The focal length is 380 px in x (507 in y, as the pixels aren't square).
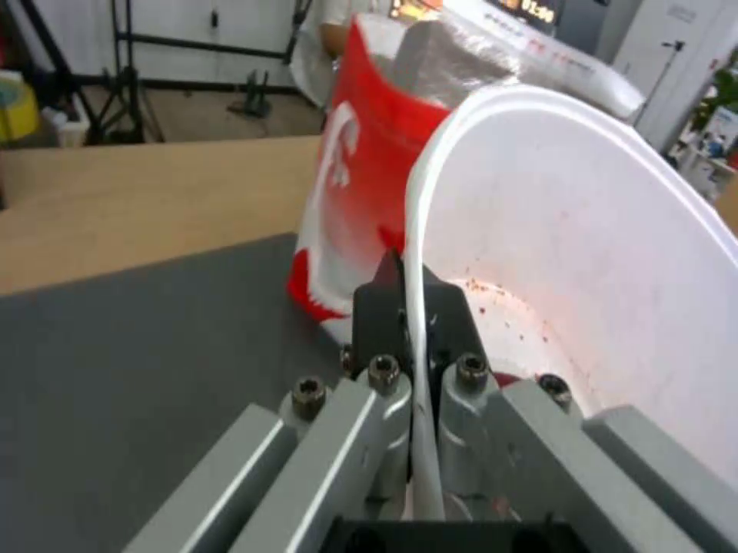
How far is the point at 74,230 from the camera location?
1.486 ft

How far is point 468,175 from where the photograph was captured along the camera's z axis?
18.8cm

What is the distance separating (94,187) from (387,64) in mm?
422

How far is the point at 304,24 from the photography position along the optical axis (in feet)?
6.921

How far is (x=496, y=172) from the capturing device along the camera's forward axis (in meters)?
0.193

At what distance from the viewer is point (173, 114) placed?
2519 millimetres

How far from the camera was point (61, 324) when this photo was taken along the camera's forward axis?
371 millimetres

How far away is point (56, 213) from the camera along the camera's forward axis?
0.461 meters

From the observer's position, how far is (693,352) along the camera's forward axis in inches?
7.55

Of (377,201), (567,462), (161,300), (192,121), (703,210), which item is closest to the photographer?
(567,462)

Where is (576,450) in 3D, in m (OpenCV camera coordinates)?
(0.040, 0.024, 0.070)

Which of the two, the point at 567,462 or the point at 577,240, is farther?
the point at 577,240

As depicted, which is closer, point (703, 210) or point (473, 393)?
point (473, 393)

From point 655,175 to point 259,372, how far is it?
357 millimetres

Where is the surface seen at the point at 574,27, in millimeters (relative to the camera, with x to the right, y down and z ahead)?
(1035, -945, 1846)

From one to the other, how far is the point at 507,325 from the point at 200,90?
318.7 centimetres

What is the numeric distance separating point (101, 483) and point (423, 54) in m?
0.500

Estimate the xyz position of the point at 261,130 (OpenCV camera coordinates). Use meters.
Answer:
(-0.788, -0.834, 2.780)

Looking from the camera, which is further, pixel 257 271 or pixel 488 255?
pixel 257 271

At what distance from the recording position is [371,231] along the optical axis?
301 millimetres

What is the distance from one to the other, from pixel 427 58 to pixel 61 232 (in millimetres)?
489

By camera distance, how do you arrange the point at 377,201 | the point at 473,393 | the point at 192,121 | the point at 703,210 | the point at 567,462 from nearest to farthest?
the point at 567,462, the point at 473,393, the point at 703,210, the point at 377,201, the point at 192,121

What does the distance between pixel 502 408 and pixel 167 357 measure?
0.386m
